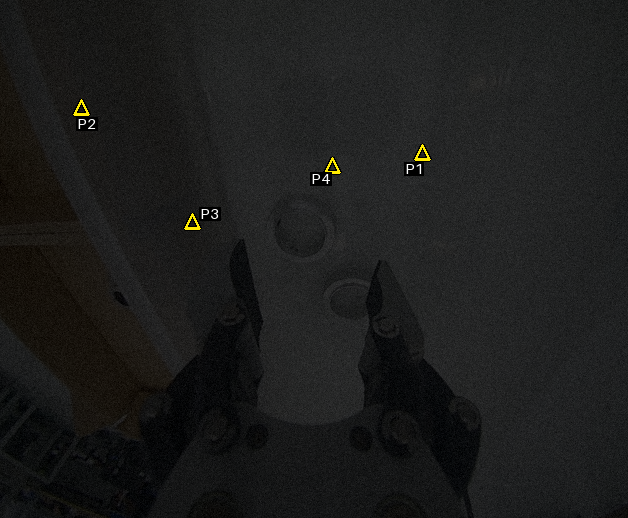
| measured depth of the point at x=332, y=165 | 16.1cm |
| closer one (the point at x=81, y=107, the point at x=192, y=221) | the point at x=81, y=107 |
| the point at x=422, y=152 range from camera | 15.1cm |
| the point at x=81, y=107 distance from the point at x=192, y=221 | 7.3cm |
